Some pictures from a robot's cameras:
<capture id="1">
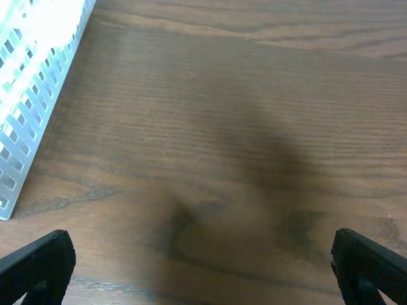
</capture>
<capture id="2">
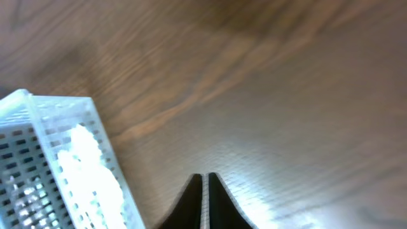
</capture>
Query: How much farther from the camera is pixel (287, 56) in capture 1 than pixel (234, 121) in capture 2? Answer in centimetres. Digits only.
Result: 5.0
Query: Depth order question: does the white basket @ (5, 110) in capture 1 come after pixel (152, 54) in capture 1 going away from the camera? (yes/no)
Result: No
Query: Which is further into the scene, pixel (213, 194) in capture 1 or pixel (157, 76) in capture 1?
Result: pixel (157, 76) in capture 1
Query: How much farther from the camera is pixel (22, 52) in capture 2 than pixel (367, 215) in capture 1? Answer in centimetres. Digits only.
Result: 8.9
